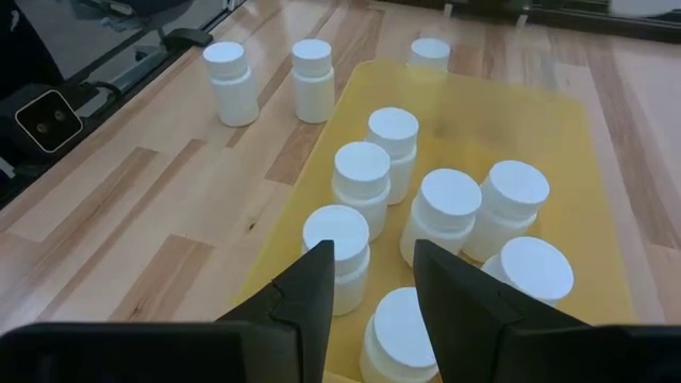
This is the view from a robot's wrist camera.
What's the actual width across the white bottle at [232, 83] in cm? 4
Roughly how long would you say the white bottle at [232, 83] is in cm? 8
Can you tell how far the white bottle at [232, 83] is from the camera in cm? 31
